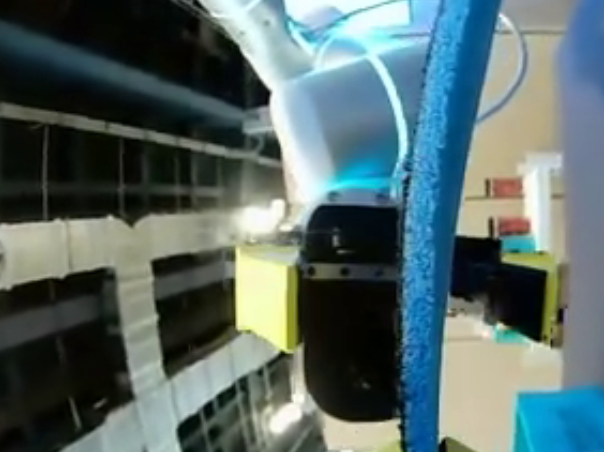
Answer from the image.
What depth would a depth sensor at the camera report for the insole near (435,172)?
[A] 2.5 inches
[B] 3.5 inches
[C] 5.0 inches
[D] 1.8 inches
A
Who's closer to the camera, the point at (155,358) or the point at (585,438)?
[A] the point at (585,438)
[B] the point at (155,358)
A
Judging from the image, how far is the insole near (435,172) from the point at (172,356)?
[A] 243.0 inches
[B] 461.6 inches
A
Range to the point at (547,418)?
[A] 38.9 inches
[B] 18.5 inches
B
